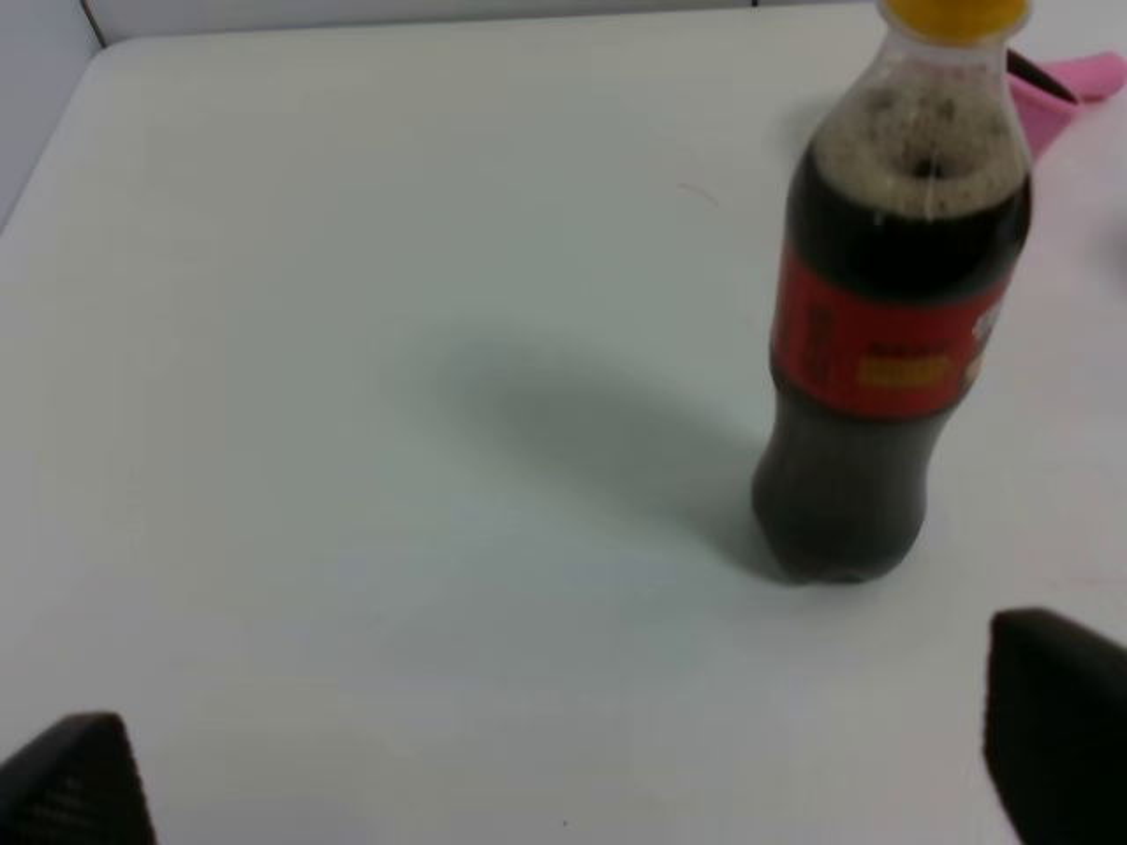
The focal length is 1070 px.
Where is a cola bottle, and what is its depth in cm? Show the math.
Pixel: (898, 300)
Edge pixels: (780, 272), (1000, 300)
Apparent span = √((1000 − 780)² + (300 − 272)²) = 222 px
True span ≈ 5.7 cm
Distance = focal length × true span ÷ apparent span = 1070 × 5.7 ÷ 222 = 27.5 cm
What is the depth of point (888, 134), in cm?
26.0
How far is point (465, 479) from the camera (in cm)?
42.8
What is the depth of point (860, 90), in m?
0.268
